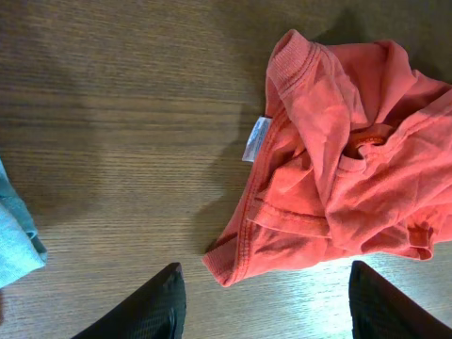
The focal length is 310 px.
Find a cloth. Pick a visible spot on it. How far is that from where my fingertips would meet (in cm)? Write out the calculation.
Where the fingertips would meet: pixel (266, 278), depth ≈ 9.5 cm
Cloth: pixel (388, 175), depth ≈ 21.7 cm
Ahead = object depth − fingertip depth = 21.7 − 9.5 = 12.2 cm
Right of the fingertips ≈ 8.6 cm
Down from the fingertips ≈ -3.0 cm
Distance = √(ahead² + right² + down²) = √(12.2² + 8.6² + (-3.0)²) = 15.2 cm
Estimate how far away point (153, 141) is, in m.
0.200
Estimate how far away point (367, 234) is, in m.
0.215
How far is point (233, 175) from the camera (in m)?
0.222
